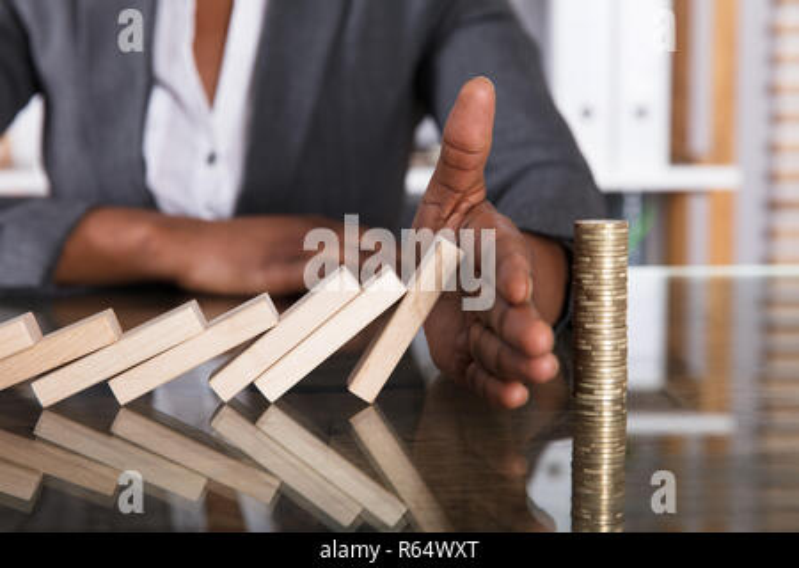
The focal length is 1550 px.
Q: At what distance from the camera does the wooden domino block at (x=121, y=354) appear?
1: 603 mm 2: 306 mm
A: 1
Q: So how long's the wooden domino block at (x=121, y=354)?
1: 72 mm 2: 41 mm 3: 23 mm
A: 1
